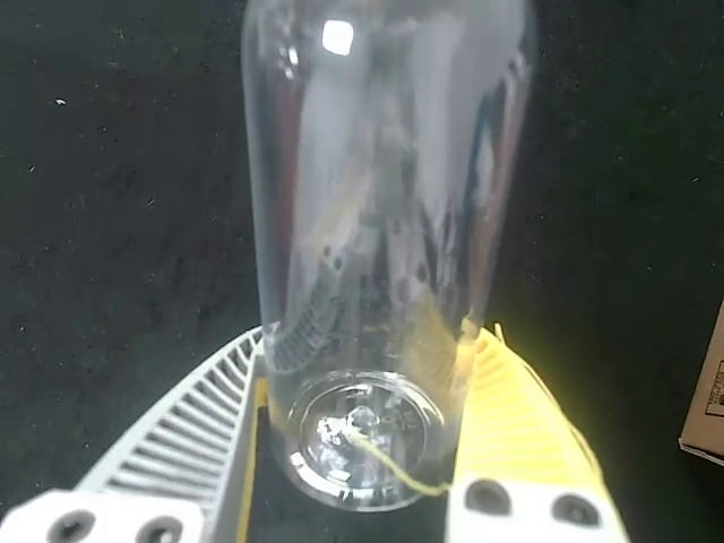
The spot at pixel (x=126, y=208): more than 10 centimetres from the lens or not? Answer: yep
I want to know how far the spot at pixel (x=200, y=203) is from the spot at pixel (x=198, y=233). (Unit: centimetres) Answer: approximately 1.9 centimetres
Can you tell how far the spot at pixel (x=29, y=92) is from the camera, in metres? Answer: approximately 0.342 metres
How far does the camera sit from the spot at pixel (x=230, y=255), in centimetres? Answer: approximately 27.9 centimetres
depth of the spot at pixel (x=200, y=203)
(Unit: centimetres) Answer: approximately 29.5 centimetres
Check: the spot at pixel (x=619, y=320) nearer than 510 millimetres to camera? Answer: yep
